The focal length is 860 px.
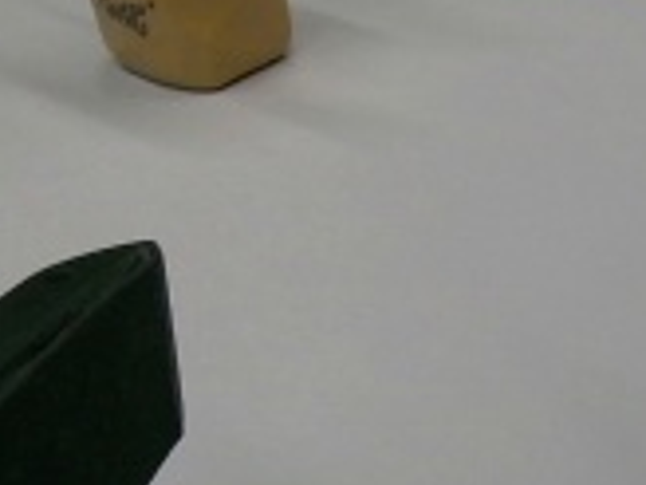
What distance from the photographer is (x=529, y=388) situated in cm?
21.5

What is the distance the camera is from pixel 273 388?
9.07 inches

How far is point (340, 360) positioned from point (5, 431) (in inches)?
6.66

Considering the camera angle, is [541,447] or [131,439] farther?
[541,447]

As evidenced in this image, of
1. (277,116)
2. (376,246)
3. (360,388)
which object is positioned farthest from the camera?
(277,116)

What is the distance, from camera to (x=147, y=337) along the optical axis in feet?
0.288

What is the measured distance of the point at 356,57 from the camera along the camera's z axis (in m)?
0.391

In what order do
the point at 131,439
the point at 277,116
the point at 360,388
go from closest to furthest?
1. the point at 131,439
2. the point at 360,388
3. the point at 277,116

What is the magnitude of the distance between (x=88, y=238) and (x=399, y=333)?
0.115m

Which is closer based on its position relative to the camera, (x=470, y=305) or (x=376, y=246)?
(x=470, y=305)

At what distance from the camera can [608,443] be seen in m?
0.196

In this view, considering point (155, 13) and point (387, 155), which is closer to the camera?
point (387, 155)

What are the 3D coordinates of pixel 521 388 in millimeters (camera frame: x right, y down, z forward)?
(51, 38, 215)

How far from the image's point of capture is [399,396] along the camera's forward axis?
22.0 centimetres

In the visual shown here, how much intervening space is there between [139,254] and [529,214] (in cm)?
20.4

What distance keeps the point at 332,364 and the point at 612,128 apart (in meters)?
0.153

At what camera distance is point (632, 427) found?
0.650ft

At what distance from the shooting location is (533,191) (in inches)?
11.24

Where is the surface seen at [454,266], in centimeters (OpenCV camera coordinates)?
(4.0, 0.7, 25.9)

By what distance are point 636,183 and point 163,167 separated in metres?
0.170

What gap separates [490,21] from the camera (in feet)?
1.340

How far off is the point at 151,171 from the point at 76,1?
0.195 meters

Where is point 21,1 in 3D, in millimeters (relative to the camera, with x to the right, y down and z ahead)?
(-152, -126, 489)
